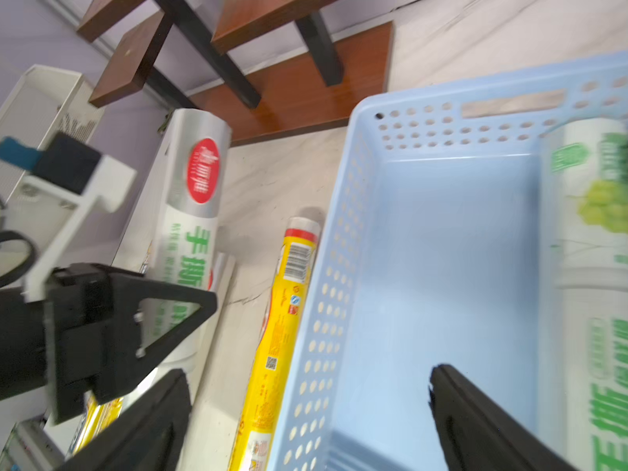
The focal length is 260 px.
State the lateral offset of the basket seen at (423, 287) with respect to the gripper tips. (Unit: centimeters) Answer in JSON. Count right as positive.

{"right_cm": 10.9}

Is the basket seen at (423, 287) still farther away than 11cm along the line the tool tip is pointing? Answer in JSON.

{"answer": true}

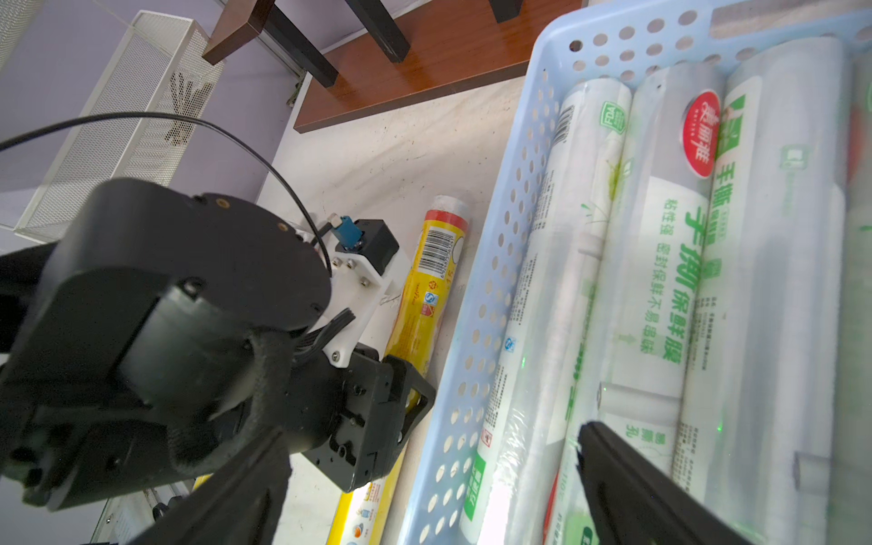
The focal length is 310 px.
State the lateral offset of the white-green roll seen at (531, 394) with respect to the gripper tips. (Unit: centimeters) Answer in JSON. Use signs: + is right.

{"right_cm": 5.9}

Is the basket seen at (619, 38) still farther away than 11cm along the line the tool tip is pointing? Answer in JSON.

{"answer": true}

